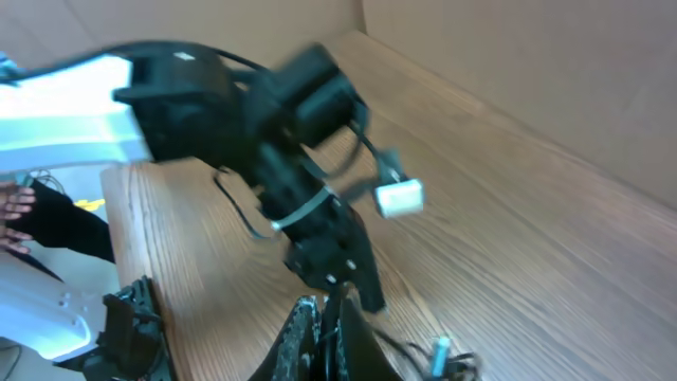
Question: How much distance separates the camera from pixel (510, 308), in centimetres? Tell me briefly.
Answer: The image puts pixel (510, 308) at a depth of 47.3 centimeters.

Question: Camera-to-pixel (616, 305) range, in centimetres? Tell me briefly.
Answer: Pixel (616, 305) is at a depth of 44.7 centimeters.

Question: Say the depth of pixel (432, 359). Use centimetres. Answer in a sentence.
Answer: Relative to the camera, pixel (432, 359) sits at a depth of 45.7 centimeters.

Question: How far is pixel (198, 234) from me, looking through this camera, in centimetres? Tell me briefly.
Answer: Along the camera's viewing axis, pixel (198, 234) is 67.8 centimeters out.

